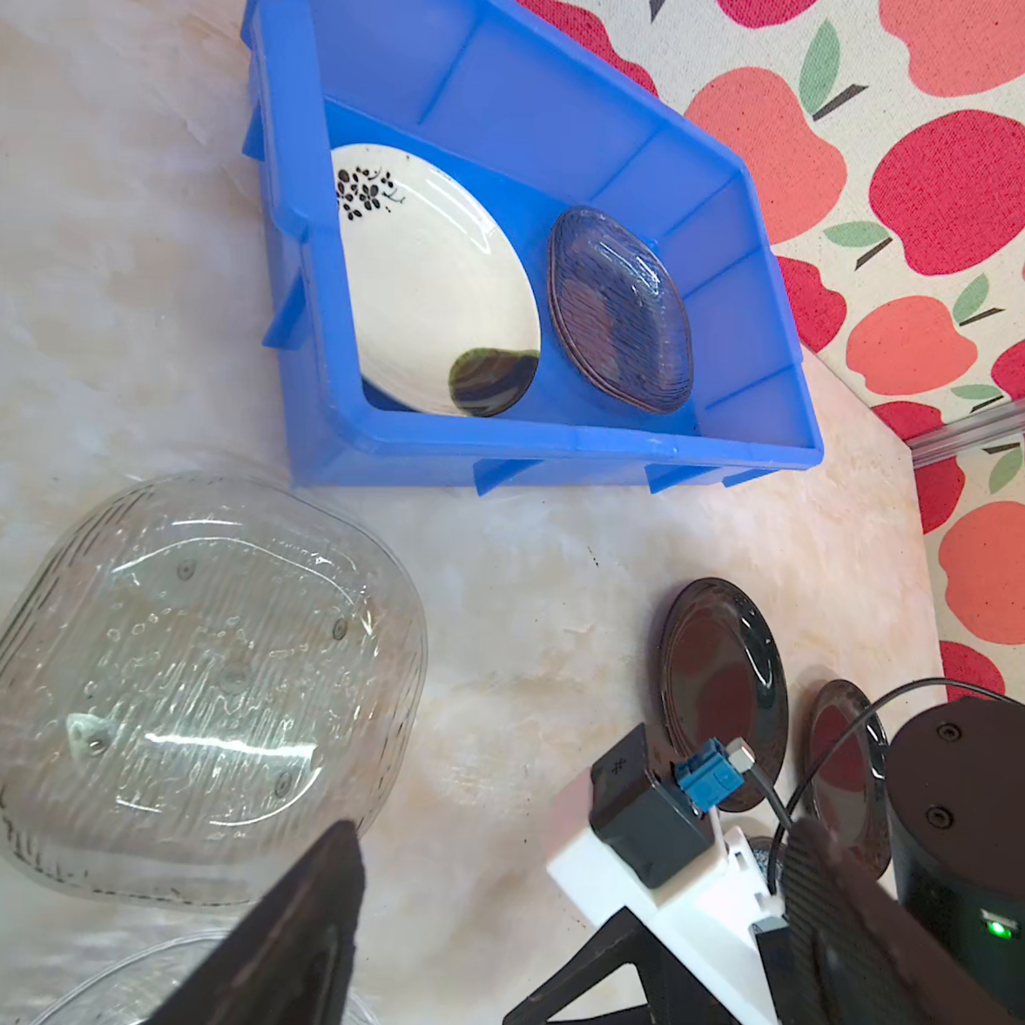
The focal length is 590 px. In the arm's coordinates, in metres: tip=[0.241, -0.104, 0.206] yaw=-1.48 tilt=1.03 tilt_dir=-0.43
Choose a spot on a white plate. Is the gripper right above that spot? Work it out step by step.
White plate: at (435, 273)
Spot straight below the gripper: (259, 797)
Error right in the picture ≈ 0.046 m
Error up in the picture ≈ 0.264 m
Picture right, in the arm's axes = (cos(yaw), sin(yaw)) = (cos(-1.48), sin(-1.48)) = (0.091, -0.996)
Picture up, in the arm's axes = (-sin(yaw), cos(yaw)) = (0.996, 0.091)
Move = error right × picture right + error up × picture up = 0.046 × (0.091, -0.996) + 0.264 × (0.996, 0.091) = (0.267, -0.022) m
New position = tip + move = (0.241, -0.104) + (0.267, -0.022) = (0.508, -0.126) m
Length of the move = √(0.267² + (-0.022)²) = 0.268 m
Lined up (within 0.02 m)? 0.268 ≥ 0.02, so no
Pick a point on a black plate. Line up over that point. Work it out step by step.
Black plate: at (720, 662)
Spot straight below the gripper: (259, 797)
Error right in the picture ≈ 0.301 m
Error up in the picture ≈ 0.075 m
Picture right, in the arm's axes = (cos(yaw), sin(yaw)) = (cos(-1.48), sin(-1.48)) = (0.091, -0.996)
Picture up, in the arm's axes = (-sin(yaw), cos(yaw)) = (0.996, 0.091)
Move = error right × picture right + error up × picture up = 0.301 × (0.091, -0.996) + 0.075 × (0.996, 0.091) = (0.102, -0.293) m
New position = tip + move = (0.241, -0.104) + (0.102, -0.293) = (0.343, -0.397) m
Length of the move = √(0.102² + (-0.293)²) = 0.310 m
Already lined up (within 0.02 m)? 0.310 ≥ 0.02, so no
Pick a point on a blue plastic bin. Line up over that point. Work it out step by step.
Blue plastic bin: at (459, 81)
Spot straight below the gripper: (259, 797)
Error right in the picture ≈ 0.031 m
Error up in the picture ≈ 0.359 m
Picture right, in the arm's axes = (cos(yaw), sin(yaw)) = (cos(-1.48), sin(-1.48)) = (0.091, -0.996)
Picture up, in the arm's axes = (-sin(yaw), cos(yaw)) = (0.996, 0.091)
Move = error right × picture right + error up × picture up = 0.031 × (0.091, -0.996) + 0.359 × (0.996, 0.091) = (0.360, 0.002) m
New position = tip + move = (0.241, -0.104) + (0.360, 0.002) = (0.601, -0.102) m
Length of the move = √(0.360² + 0.002²) = 0.360 m
Already lined up (within 0.02 m)? 0.360 ≥ 0.02, so no
